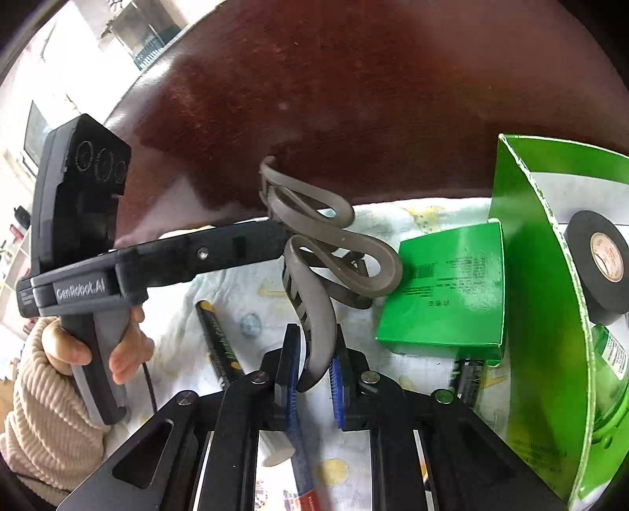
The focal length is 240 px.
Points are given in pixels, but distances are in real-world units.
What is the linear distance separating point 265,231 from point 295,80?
0.077 m

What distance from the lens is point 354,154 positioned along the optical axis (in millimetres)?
122

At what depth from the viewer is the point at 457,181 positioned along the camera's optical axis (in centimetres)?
11.8

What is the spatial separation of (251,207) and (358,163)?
0.290 feet

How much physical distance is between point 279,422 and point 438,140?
0.463ft

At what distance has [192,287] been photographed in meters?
0.210

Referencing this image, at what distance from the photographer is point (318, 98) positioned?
0.098 m

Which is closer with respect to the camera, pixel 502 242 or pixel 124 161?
pixel 502 242

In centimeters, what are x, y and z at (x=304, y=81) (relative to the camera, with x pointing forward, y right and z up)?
(9.1, -0.4, 9.0)

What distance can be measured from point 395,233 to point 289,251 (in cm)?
7.8

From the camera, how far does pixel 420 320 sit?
0.096m

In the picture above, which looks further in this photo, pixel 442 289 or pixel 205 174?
pixel 205 174

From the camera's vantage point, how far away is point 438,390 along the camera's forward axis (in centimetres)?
6.5

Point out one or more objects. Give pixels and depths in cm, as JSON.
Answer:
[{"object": "grey coiled strap", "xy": [326, 244], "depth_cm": 11.1}, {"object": "green box", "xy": [444, 286], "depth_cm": 9.4}]

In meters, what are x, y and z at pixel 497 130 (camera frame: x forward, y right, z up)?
(0.082, 0.095, 0.071)

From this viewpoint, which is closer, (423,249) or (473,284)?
(473,284)

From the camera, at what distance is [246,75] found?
91mm

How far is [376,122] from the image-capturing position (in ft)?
0.337
